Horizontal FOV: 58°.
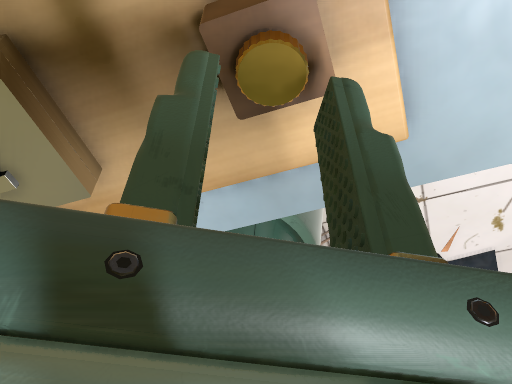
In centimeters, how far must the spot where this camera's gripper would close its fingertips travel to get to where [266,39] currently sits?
1.7

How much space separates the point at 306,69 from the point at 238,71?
0.074ft

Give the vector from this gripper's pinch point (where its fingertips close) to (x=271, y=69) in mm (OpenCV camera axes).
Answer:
(1, -9, 5)

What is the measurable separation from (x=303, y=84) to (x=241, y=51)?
24 mm

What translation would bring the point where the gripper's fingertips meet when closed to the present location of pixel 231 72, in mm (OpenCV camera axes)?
(-13, -11, 19)

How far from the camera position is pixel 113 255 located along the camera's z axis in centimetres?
6.1

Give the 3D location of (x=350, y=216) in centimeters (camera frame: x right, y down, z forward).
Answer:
(2.1, 0.6, 10.5)

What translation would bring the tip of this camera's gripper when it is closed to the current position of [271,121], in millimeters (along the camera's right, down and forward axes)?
(2, 1, 53)

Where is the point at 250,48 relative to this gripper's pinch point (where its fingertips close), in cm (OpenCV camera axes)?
(-0.6, -1.4, 0.1)

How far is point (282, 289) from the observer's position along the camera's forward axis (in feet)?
0.204

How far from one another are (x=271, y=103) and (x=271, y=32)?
0.024m

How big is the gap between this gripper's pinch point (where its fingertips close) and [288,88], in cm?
1.2

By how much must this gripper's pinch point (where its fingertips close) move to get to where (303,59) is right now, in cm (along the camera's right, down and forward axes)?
(1.1, -1.1, 0.3)

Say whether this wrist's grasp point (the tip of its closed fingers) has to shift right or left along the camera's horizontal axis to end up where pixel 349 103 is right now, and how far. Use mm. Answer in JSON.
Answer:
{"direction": "right", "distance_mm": 22}

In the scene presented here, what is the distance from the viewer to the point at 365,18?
173 mm

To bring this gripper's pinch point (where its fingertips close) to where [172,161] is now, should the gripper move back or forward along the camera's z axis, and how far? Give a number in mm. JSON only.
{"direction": "back", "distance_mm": 52}

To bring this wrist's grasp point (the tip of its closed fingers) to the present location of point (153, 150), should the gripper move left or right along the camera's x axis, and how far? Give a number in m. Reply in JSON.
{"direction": "left", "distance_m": 0.026}

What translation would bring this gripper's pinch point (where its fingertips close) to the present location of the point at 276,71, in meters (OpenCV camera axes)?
(0.003, -0.008, 0.005)

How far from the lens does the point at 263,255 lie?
0.066 meters

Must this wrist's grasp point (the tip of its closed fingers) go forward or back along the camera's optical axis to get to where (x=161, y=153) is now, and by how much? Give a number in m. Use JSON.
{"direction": "back", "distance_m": 0.051}
